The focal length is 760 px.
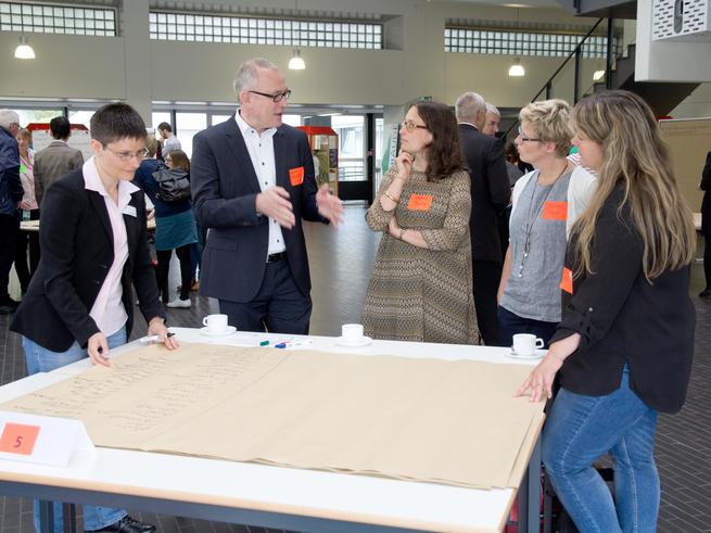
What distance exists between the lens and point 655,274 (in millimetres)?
1860

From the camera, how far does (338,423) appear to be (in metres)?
1.67

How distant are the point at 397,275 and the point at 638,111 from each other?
1.31 metres

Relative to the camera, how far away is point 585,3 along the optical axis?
9852 millimetres

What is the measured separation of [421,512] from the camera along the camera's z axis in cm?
127

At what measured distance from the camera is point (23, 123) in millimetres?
16016

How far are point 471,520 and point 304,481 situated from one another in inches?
12.8

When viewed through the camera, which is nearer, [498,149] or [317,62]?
[498,149]

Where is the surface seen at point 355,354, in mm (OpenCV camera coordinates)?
(0, 265, 2277)

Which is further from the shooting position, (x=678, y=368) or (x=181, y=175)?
(x=181, y=175)

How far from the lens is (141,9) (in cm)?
1502

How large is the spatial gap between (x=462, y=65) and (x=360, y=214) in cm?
418

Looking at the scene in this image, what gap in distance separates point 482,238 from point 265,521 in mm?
3092

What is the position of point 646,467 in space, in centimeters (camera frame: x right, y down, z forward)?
(81, 56, 211)

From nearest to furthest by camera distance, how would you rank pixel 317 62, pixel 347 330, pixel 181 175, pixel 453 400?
pixel 453 400, pixel 347 330, pixel 181 175, pixel 317 62

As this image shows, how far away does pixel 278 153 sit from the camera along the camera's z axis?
296 centimetres

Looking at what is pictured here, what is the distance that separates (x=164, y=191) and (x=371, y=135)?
13.2 meters

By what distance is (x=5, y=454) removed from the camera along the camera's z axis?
59.6 inches

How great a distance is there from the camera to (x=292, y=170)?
9.76 feet

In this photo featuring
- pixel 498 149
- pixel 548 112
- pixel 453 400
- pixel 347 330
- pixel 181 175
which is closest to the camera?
pixel 453 400

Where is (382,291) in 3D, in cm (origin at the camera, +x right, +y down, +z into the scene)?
(11, 10, 307)

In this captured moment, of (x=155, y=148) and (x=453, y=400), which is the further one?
(x=155, y=148)

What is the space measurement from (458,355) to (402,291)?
773 millimetres
